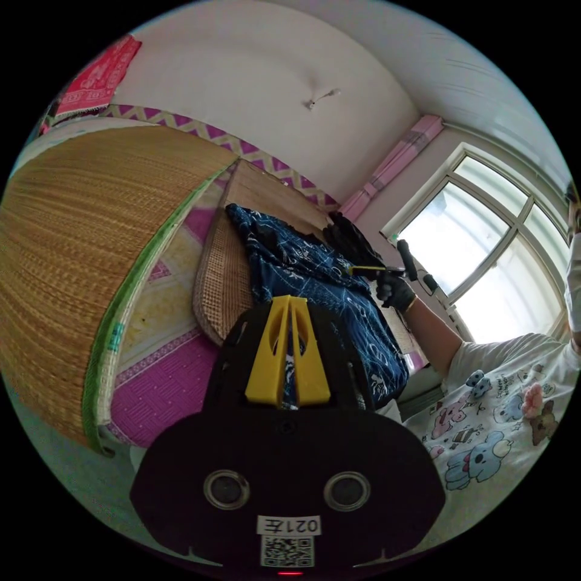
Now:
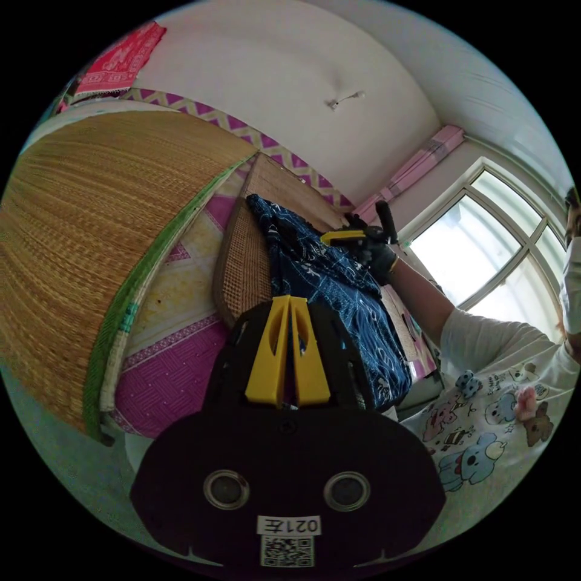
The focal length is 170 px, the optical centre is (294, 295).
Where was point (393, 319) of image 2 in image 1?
[385, 313]
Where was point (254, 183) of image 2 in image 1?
[234, 192]
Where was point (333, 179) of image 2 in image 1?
[315, 179]
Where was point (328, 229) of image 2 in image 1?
[312, 229]
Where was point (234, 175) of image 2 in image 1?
[213, 185]
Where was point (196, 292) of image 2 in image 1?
[178, 308]
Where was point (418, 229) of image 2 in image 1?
[404, 220]
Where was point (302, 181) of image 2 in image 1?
[285, 183]
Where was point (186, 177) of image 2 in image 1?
[164, 194]
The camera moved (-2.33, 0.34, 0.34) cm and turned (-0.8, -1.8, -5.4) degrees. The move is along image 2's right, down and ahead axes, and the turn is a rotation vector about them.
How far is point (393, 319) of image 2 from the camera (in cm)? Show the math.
Match in image 1: (385, 313)
Lens distortion: too large to triangulate
Depth ≈ 66.9 cm
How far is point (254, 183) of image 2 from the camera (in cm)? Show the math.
Match in image 1: (234, 192)
Lens distortion: too large to triangulate
Depth ≈ 53.1 cm
